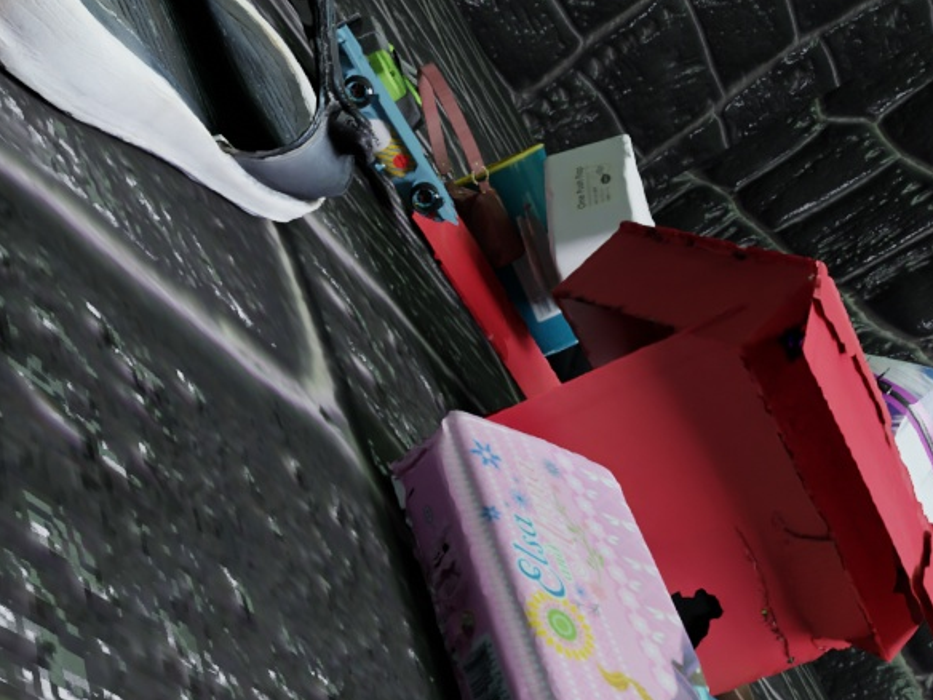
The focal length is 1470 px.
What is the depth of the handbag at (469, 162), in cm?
85.1
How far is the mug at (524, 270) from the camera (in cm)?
93.4
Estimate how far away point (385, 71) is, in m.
0.845
